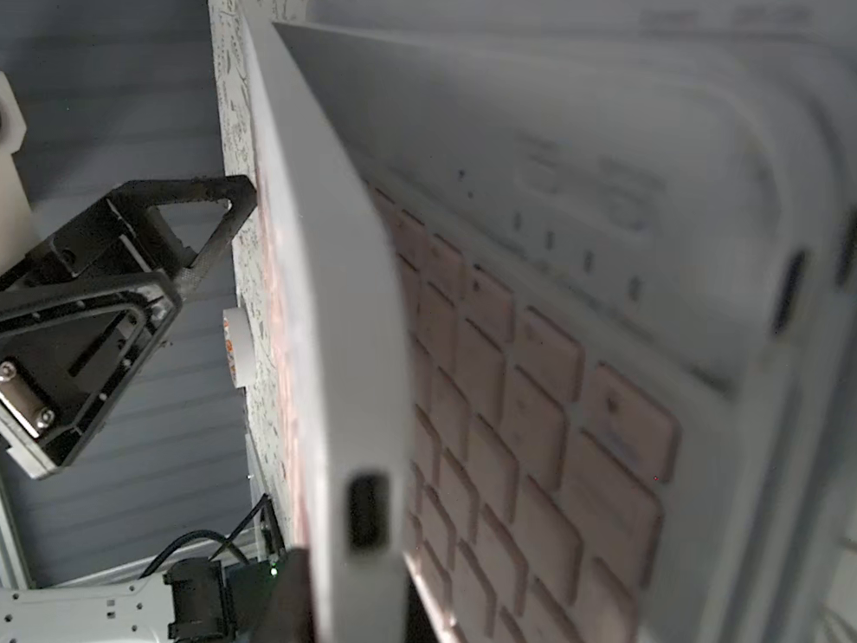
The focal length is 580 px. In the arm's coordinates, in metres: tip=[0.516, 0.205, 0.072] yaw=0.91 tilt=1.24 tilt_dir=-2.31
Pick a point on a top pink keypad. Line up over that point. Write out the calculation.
Top pink keypad: pixel (325, 279)
Spot straight below the gripper: (644, 490)
Gap right in the picture ≈ 0.011 m (measured in the arm's xy plane; from this camera angle, the point appears left of the landing spot)
Gap up in the picture ≈ 0.057 m
Picture right, in the arm's axes = (cos(yaw), sin(yaw)) = (cos(0.91), sin(0.91)) = (0.614, 0.790)
Picture up, in the arm's axes = (-sin(yaw), cos(yaw)) = (-0.790, 0.614)
Move = gap right × picture right + gap up × picture up = 0.011 × (0.614, 0.790) + 0.057 × (-0.790, 0.614) = (-0.038, 0.044) m
Target = tip + move = (0.516, 0.205) + (-0.038, 0.044) = (0.478, 0.249) m
Length of the move = √((-0.038)² + 0.044²) = 0.058 m
Lined up to begin with (within 0.02 m)? 0.058 ≥ 0.02, so no
